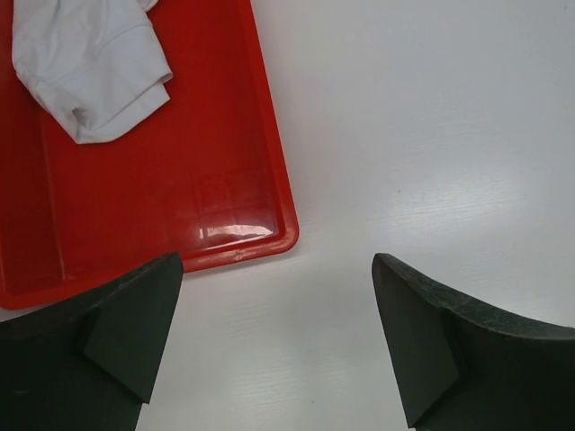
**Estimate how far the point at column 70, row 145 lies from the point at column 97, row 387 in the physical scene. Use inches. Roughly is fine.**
Close to 16 inches.

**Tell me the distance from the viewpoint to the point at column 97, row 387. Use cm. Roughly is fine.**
9 centimeters.

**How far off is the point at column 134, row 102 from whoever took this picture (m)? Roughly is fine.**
It's roughly 0.41 meters from the lens.

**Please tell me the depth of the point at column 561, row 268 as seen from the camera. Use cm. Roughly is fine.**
Close to 38 centimeters.

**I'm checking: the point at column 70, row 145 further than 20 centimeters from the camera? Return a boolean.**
true

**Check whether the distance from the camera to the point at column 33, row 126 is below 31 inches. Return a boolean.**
true

